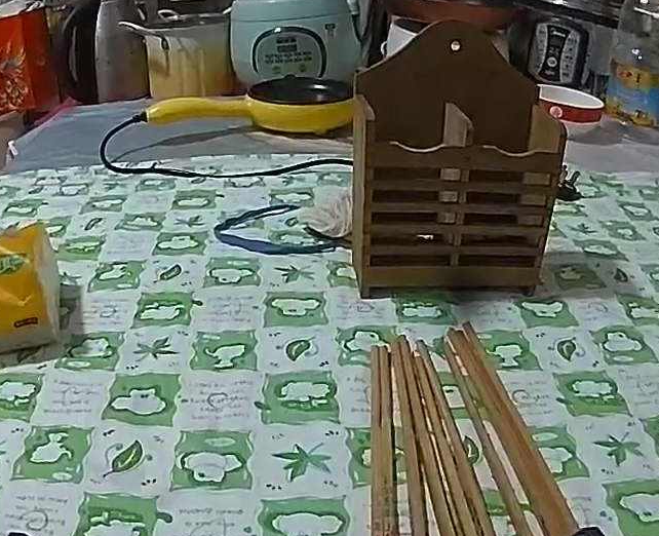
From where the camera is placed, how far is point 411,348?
415 millimetres

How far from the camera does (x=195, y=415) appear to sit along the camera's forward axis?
0.353 m

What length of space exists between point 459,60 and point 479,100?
35mm

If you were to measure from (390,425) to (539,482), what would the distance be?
0.294ft

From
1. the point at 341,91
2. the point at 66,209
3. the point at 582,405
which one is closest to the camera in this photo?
the point at 582,405

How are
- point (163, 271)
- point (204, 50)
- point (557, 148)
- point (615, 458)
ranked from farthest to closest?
point (204, 50) → point (163, 271) → point (557, 148) → point (615, 458)

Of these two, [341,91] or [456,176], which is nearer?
[456,176]

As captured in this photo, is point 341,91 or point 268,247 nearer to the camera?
point 268,247

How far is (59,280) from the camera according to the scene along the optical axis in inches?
17.96

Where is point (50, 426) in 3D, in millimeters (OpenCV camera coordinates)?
(-164, 89, 337)

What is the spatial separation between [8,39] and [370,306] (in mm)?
1784

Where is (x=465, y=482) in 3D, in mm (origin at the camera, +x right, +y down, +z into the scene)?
(72, 110, 311)

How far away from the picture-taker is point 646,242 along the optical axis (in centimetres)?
56.9

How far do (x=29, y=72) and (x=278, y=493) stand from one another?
6.174 ft

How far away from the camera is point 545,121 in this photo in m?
0.448

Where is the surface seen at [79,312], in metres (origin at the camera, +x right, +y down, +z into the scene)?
(-0.185, 0.030, 0.443)

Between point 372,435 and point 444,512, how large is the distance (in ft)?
0.213

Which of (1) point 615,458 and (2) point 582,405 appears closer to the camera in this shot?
(1) point 615,458

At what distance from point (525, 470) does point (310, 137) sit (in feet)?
1.898

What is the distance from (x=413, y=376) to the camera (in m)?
0.385

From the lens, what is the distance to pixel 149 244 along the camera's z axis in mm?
526

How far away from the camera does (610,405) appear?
1.207 feet

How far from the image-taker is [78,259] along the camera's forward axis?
508 mm
